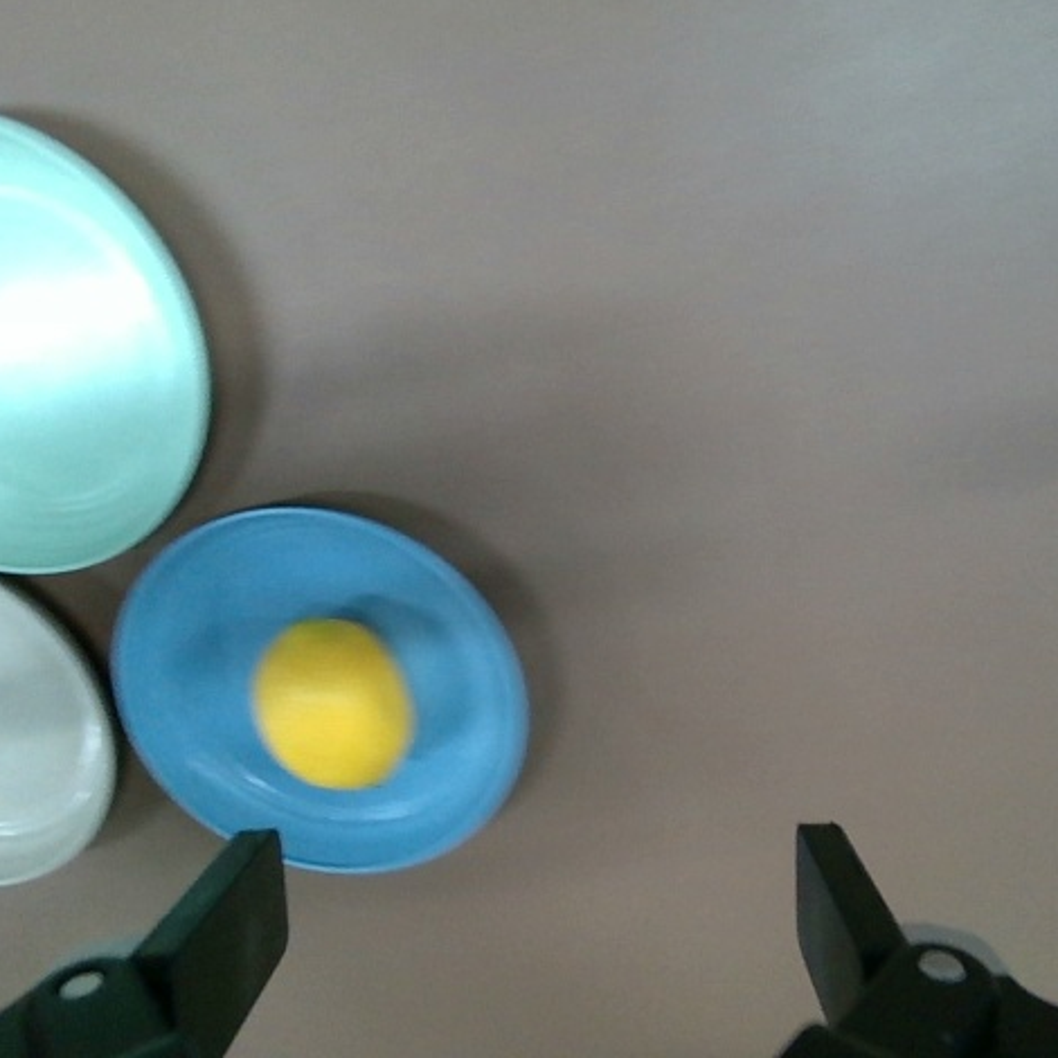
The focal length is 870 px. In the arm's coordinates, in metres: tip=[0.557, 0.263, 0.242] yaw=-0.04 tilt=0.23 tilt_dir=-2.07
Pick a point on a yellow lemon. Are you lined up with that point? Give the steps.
Yellow lemon: at (332, 701)
Where the gripper would land: (625, 486)
Offset right in the image ≈ -0.122 m
Offset up in the image ≈ -0.082 m
Image right, in the arm's axes = (cos(yaw), sin(yaw)) = (cos(-0.04), sin(-0.04)) = (0.999, -0.040)
Image up, in the arm's axes = (-sin(yaw), cos(yaw)) = (0.040, 0.999)
Move = offset right · image right + offset up · image up = -0.122 · (0.999, -0.040) + (-0.082) · (0.040, 0.999) = (-0.125, -0.077) m
New position = tip + move = (0.557, 0.263) + (-0.125, -0.077) = (0.432, 0.186) m
Distance to move = √((-0.125)² + (-0.077)²) = 0.147 m
Lined up (within 0.02 m)? 0.147 ≥ 0.02, so no
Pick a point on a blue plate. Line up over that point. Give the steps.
Blue plate: at (181, 653)
Where the gripper would land: (625, 486)
Offset right in the image ≈ -0.218 m
Offset up in the image ≈ -0.087 m
Image right, in the arm's axes = (cos(yaw), sin(yaw)) = (cos(-0.04), sin(-0.04)) = (0.999, -0.040)
Image up, in the arm's axes = (-sin(yaw), cos(yaw)) = (0.040, 0.999)
Move = offset right · image right + offset up · image up = -0.218 · (0.999, -0.040) + (-0.087) · (0.040, 0.999) = (-0.221, -0.078) m
New position = tip + move = (0.557, 0.263) + (-0.221, -0.078) = (0.336, 0.185) m
Distance to move = √((-0.221)² + (-0.078)²) = 0.234 m
Lined up before the move (within 0.02 m)? 0.234 ≥ 0.02, so no
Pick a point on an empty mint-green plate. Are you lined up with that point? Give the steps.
Empty mint-green plate: at (23, 338)
Where the gripper would land: (625, 486)
Offset right in the image ≈ -0.268 m
Offset up in the image ≈ 0.066 m
Image right, in the arm's axes = (cos(yaw), sin(yaw)) = (cos(-0.04), sin(-0.04)) = (0.999, -0.040)
Image up, in the arm's axes = (-sin(yaw), cos(yaw)) = (0.040, 0.999)
Move = offset right · image right + offset up · image up = -0.268 · (0.999, -0.040) + 0.066 · (0.040, 0.999) = (-0.265, 0.077) m
New position = tip + move = (0.557, 0.263) + (-0.265, 0.077) = (0.292, 0.340) m
Distance to move = √((-0.265)² + 0.077²) = 0.276 m
Lined up (within 0.02 m)? 0.276 ≥ 0.02, so no
